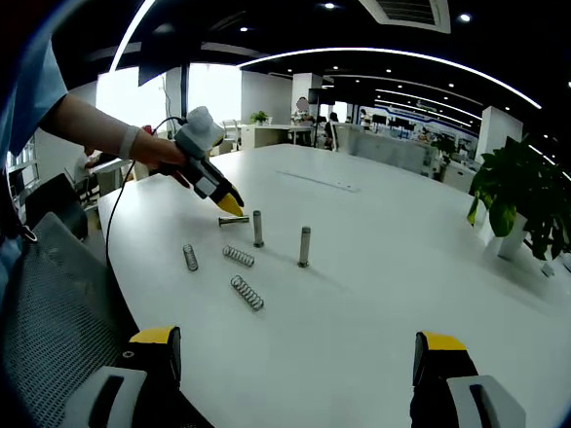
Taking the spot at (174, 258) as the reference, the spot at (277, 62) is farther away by 3602 millimetres.
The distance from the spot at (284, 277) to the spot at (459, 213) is 613 millimetres.
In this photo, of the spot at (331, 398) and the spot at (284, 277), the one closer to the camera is the spot at (331, 398).
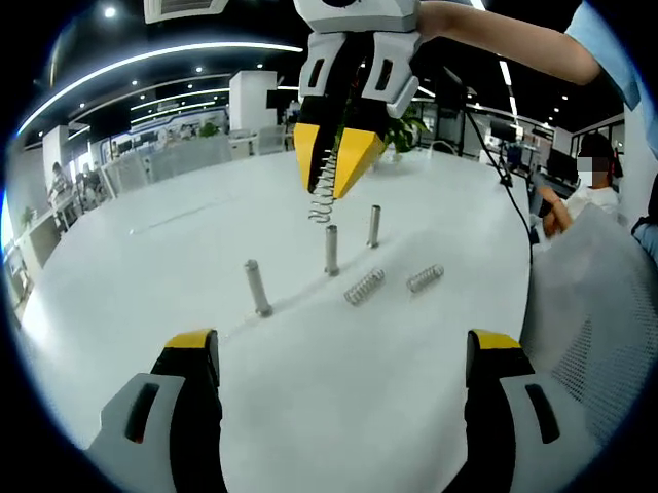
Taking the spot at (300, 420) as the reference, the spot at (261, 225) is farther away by 243 millimetres.
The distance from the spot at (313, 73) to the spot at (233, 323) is 222 millimetres.
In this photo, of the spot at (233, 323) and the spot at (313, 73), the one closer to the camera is the spot at (313, 73).
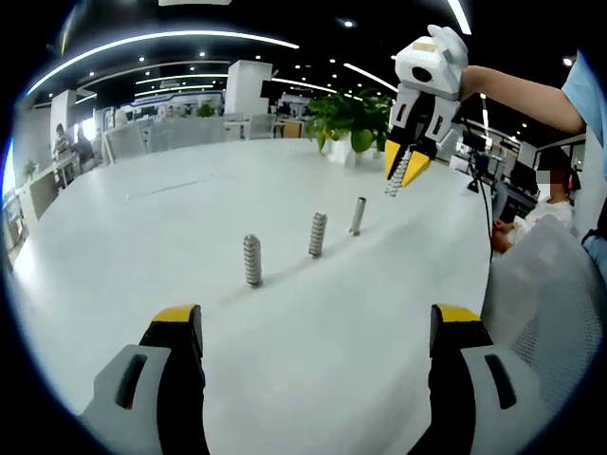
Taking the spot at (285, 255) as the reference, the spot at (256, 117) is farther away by 2449 millimetres.
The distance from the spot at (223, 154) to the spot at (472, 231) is 855 millimetres.
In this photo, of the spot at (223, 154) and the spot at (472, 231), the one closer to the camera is the spot at (472, 231).
